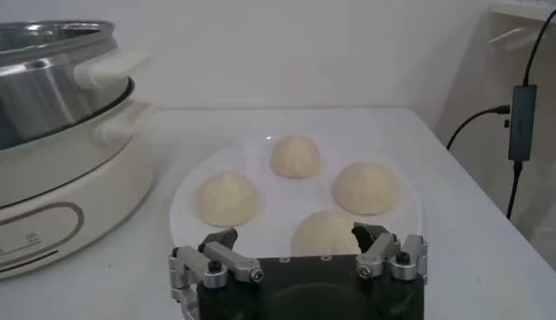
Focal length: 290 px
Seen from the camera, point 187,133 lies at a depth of 23.1 inches.
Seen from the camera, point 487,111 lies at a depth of 19.1 inches.
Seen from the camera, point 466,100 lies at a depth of 25.2 inches.
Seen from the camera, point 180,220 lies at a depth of 13.4 inches.
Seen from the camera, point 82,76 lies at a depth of 10.7 inches.
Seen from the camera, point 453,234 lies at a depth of 13.4 inches.
